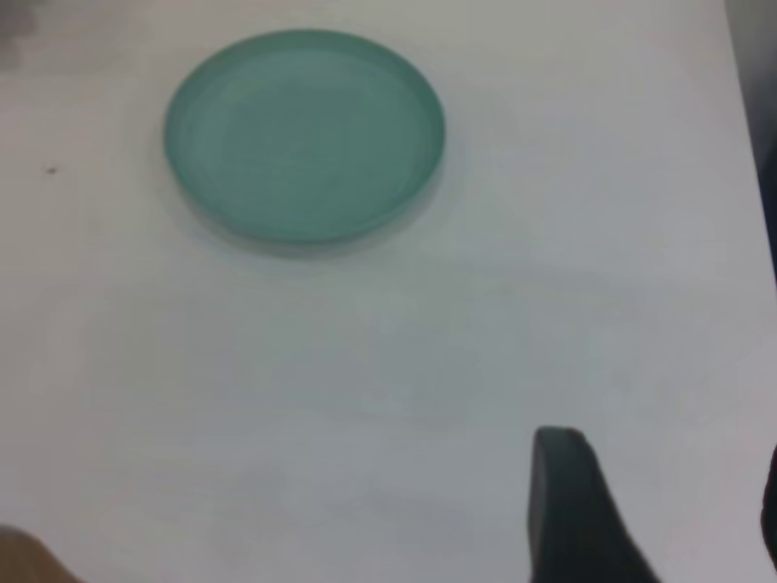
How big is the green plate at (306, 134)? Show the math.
Physical size: about 20.4 cm
Opposite edges: (164, 136), (443, 136)
Size in pixels = 443 - 164 = 279 px
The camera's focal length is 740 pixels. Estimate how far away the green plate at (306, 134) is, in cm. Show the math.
Distance from the camera = focal length * physical size / size in pixels = 740 * 20.4 / 279 = 54.1 cm
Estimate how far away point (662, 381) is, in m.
0.474
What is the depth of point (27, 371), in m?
0.455
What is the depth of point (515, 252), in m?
0.520
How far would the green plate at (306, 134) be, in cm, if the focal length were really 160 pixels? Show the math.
Distance from the camera = focal length * physical size / size in pixels = 160 * 20.4 / 279 = 11.7 cm
